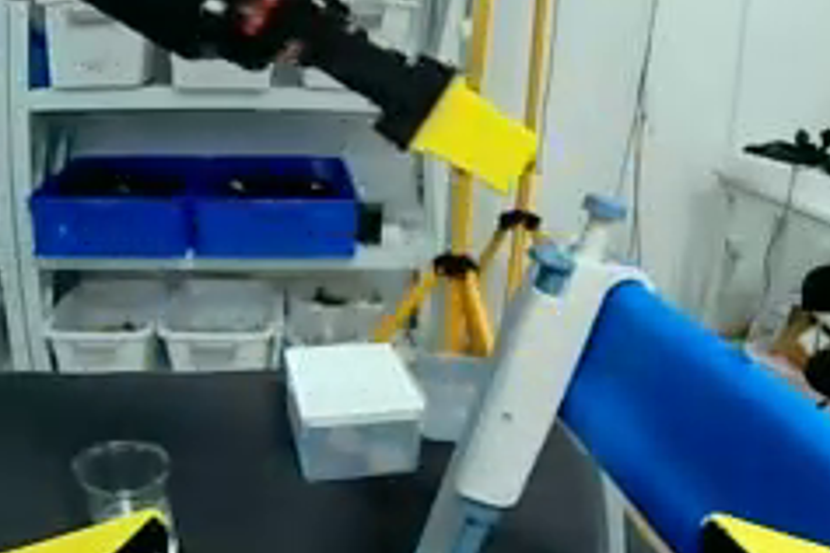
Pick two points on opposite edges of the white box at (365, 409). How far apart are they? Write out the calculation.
Physical size ~ 10.6 cm
Edge pixels: (292, 416), (422, 405)
Size in pixels = sqrt((422 - 292)**2 + (416 - 405)**2) = 130 px
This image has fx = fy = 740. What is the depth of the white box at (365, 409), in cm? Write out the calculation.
Depth = focal length * physical size / size in pixels = 740 * 10.6 / 130 = 60.3 cm
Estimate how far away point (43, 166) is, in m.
1.911
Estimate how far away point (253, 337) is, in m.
1.888
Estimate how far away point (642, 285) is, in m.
0.304
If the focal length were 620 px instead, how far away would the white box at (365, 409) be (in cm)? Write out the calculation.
Depth = focal length * physical size / size in pixels = 620 * 10.6 / 130 = 50.6 cm
